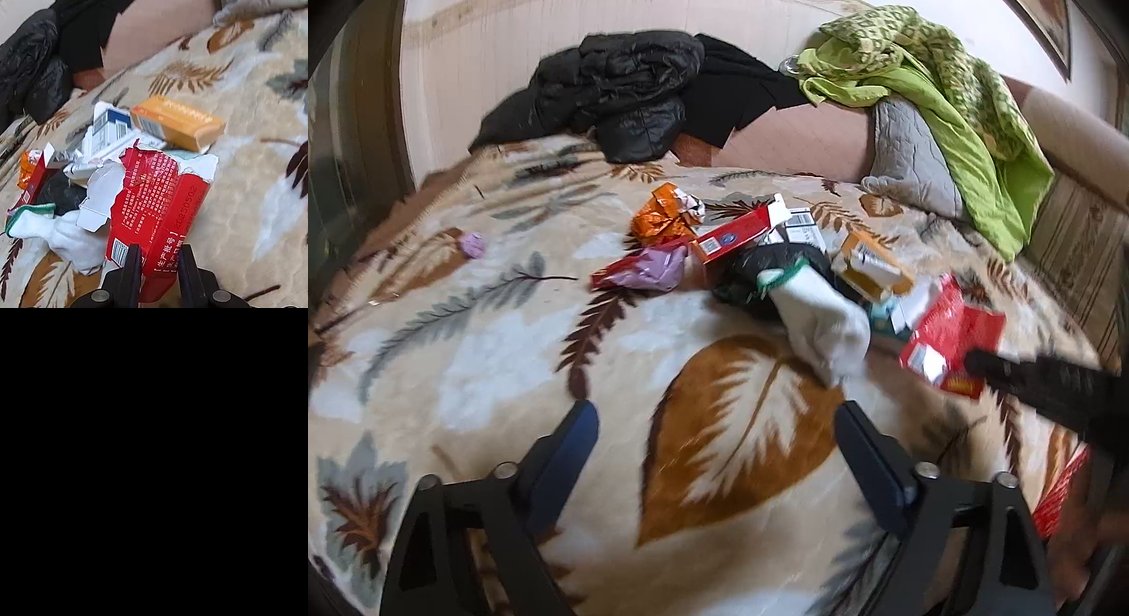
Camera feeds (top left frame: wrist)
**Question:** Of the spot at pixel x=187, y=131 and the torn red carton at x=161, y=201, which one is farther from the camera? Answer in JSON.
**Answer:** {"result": "spot at pixel x=187, y=131"}

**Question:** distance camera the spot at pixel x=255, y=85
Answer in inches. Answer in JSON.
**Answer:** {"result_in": 10.3}

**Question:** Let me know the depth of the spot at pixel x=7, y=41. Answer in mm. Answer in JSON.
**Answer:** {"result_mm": 631}

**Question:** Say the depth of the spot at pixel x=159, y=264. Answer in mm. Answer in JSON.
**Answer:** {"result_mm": 115}

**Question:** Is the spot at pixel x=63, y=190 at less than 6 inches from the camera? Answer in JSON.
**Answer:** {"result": false}

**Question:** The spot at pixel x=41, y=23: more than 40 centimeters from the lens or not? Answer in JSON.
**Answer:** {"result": true}

